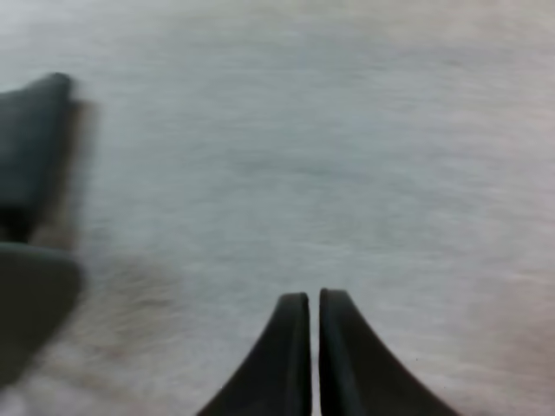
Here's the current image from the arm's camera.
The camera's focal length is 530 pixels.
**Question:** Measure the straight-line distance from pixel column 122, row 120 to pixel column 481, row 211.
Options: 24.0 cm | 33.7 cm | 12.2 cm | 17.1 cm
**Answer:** 33.7 cm

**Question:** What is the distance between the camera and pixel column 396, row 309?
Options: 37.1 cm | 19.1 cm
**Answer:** 37.1 cm

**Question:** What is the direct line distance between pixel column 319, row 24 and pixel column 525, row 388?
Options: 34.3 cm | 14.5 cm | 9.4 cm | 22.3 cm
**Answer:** 34.3 cm

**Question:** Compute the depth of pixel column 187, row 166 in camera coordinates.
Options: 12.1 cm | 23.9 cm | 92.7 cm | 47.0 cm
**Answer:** 47.0 cm

